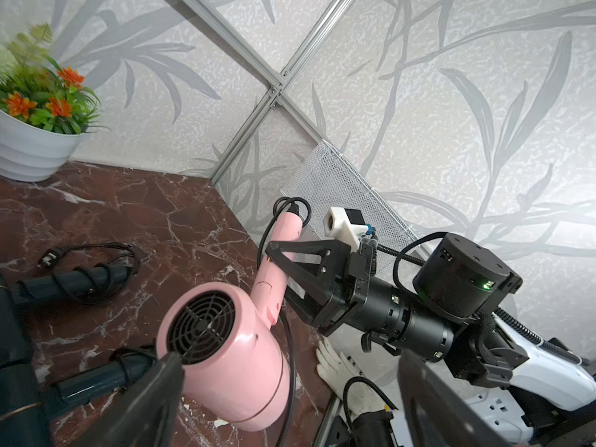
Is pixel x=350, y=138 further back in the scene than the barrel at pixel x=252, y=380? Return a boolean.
true

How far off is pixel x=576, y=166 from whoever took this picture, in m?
0.562 m

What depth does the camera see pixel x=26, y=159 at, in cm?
37.4 cm

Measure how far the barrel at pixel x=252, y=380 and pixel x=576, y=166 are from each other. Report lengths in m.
0.779 m

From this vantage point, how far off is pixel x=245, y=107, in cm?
78.2 cm

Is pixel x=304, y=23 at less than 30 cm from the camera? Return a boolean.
false

